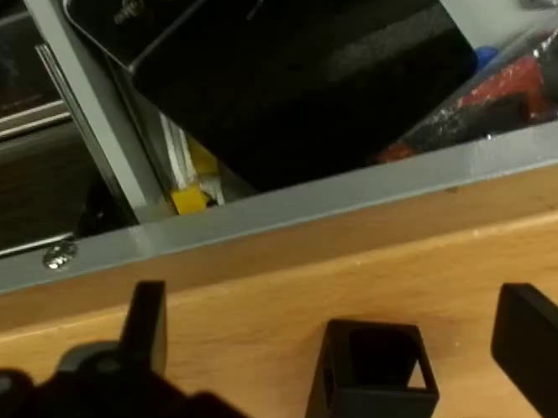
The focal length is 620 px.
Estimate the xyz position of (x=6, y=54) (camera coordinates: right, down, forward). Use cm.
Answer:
(-45.9, -26.0, 100.3)

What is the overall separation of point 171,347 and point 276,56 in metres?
0.17

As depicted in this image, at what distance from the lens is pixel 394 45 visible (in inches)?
13.58

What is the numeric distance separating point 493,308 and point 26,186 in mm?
330

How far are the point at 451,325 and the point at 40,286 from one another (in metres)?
0.22

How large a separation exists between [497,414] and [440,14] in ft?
0.72

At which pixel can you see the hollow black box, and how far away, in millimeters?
(376, 415), 277 millimeters

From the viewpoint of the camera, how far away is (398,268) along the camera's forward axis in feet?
0.94

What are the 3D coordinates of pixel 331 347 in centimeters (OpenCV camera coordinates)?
(2.4, 6.5, 28.9)

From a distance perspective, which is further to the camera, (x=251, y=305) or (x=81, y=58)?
(x=81, y=58)

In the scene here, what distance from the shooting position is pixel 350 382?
27.1cm

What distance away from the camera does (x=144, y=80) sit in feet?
1.08

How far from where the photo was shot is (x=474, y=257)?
28.5 cm

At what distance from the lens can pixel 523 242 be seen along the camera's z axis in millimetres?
281

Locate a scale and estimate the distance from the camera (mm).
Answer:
[302,47], 335 mm

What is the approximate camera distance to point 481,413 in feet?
1.15

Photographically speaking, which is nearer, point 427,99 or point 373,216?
point 373,216

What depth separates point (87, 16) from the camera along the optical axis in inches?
12.24

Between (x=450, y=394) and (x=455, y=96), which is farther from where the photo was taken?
(x=455, y=96)
